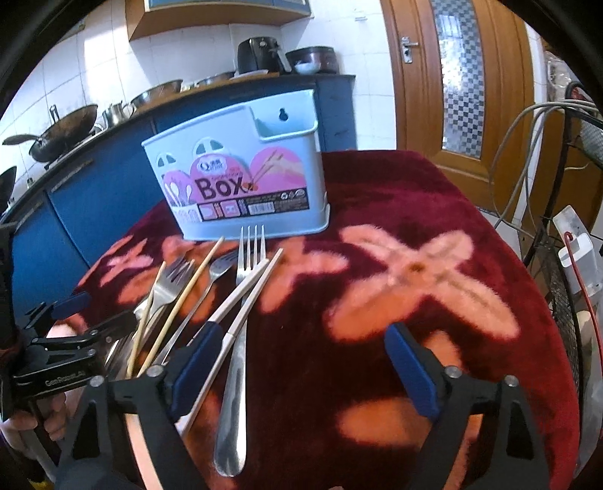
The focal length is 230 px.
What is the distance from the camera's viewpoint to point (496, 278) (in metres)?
0.145

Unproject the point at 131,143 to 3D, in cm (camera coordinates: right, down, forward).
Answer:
(-49.5, -34.5, 46.7)

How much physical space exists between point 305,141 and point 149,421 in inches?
8.28

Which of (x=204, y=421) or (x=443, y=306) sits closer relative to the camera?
(x=204, y=421)

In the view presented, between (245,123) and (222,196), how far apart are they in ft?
0.265

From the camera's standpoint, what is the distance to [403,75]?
934 mm

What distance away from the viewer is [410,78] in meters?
0.924

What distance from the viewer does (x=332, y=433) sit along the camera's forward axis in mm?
94

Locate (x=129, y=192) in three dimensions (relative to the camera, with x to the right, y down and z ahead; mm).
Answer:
(-516, -208, 522)

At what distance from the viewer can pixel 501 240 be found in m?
0.183

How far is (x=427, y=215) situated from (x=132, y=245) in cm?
41.3

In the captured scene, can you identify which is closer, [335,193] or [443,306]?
[443,306]

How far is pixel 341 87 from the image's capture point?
110.1cm

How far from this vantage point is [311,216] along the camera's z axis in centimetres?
23.4

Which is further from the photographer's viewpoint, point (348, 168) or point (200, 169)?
point (348, 168)

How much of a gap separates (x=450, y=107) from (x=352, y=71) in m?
0.655

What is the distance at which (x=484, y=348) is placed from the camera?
10.5cm

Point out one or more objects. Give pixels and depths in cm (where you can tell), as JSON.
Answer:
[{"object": "wire rack", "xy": [556, 290]}, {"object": "light blue utensil box", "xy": [241, 189], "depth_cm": 21.4}, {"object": "wooden door", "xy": [464, 75]}, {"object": "wok", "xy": [64, 130]}]
